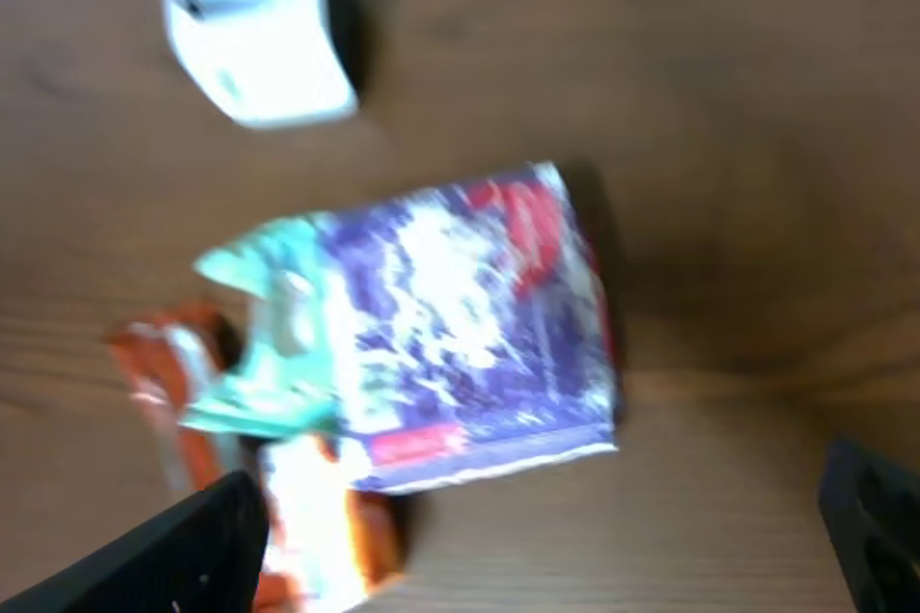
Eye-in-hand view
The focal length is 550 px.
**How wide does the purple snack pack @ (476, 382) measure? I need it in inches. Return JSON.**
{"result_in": 4.6}

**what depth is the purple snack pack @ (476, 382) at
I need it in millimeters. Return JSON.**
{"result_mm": 223}

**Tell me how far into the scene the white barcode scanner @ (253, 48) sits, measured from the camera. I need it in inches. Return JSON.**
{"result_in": 11.7}

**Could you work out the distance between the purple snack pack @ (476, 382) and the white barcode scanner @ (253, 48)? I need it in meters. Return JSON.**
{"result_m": 0.225}

